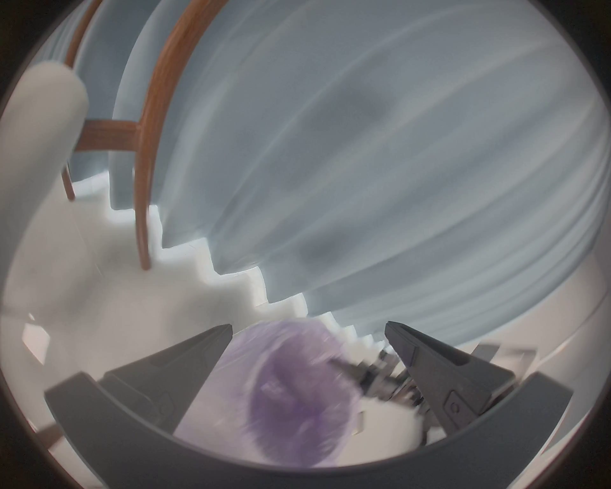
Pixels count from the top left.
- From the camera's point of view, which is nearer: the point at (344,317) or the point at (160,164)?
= point at (160,164)
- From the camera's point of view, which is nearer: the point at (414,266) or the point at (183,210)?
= point at (183,210)
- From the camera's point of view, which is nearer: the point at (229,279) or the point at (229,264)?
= point at (229,264)
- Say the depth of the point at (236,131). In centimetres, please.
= 21.6
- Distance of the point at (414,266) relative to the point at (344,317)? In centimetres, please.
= 44.0
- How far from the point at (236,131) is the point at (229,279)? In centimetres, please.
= 45.4
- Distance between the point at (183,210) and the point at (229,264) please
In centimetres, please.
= 17.9
